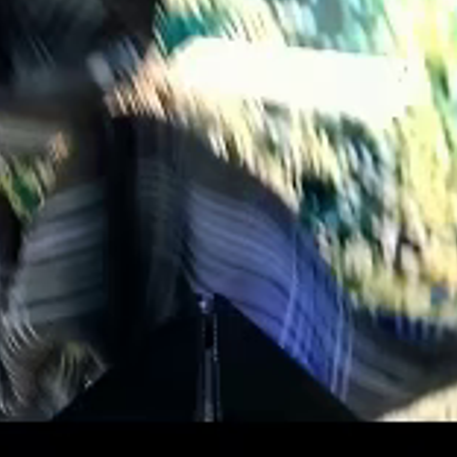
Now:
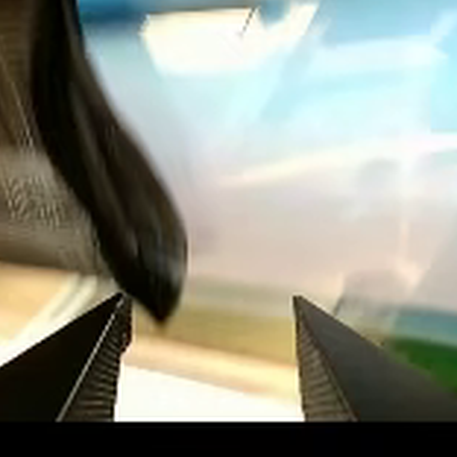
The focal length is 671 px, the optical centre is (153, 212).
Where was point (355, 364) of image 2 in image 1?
on the gripper
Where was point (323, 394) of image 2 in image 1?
on the gripper
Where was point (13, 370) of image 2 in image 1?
on the gripper
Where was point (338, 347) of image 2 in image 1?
on the gripper
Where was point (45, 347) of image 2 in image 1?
on the gripper
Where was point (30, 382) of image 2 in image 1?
on the gripper
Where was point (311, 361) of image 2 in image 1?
on the gripper
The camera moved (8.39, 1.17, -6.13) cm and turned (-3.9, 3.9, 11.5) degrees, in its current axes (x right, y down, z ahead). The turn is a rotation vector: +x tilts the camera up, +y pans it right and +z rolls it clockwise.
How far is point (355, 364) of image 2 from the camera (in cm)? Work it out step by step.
In image 1: it moves with the camera, so can't triangulate
Depth by eye ≈ 12.4 cm
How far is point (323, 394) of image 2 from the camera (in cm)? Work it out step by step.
In image 1: it moves with the camera, so can't triangulate
Depth by eye ≈ 13.6 cm
